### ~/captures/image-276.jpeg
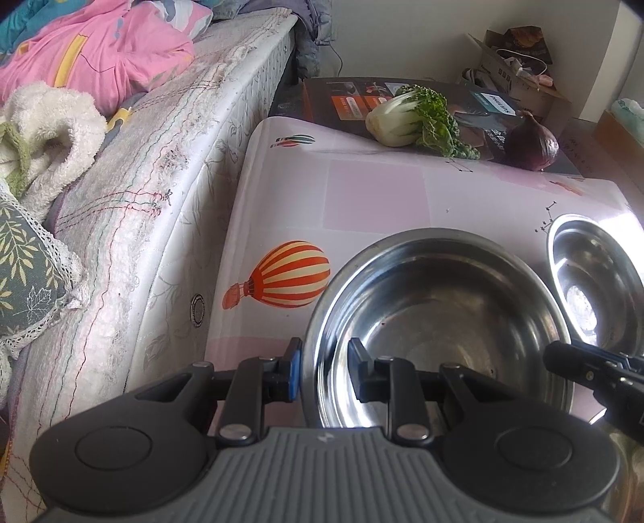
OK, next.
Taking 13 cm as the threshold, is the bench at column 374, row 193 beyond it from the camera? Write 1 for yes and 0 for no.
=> 1
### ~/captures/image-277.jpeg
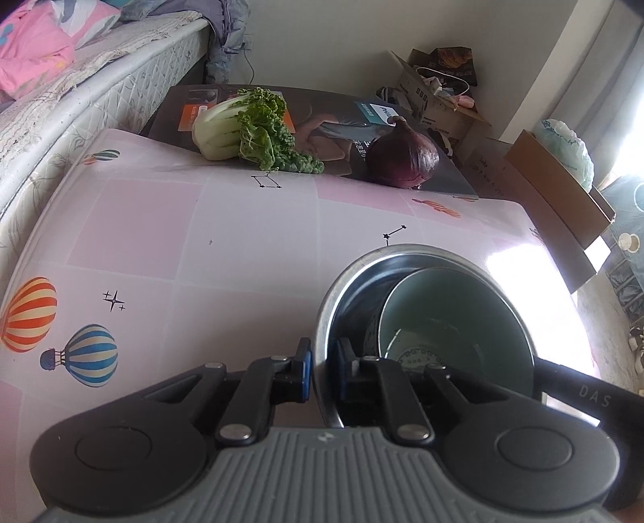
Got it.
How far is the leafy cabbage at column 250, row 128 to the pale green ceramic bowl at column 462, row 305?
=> approx. 27.2 cm
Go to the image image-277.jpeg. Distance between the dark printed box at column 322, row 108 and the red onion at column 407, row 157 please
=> approx. 26.3 cm
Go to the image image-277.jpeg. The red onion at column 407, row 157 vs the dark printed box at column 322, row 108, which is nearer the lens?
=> the red onion
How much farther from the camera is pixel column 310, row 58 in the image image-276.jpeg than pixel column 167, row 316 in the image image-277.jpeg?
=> 101.2 cm
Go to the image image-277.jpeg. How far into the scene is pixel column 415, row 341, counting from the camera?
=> approx. 18.6 cm
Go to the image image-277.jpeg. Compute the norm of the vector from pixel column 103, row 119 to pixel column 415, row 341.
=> approx. 61.4 cm
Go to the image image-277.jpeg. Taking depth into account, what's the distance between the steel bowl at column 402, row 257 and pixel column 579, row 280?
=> approx. 81.0 cm
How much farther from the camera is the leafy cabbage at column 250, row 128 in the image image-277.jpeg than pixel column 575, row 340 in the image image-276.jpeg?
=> 13.7 cm
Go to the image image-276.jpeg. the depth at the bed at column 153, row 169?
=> approx. 25.2 cm
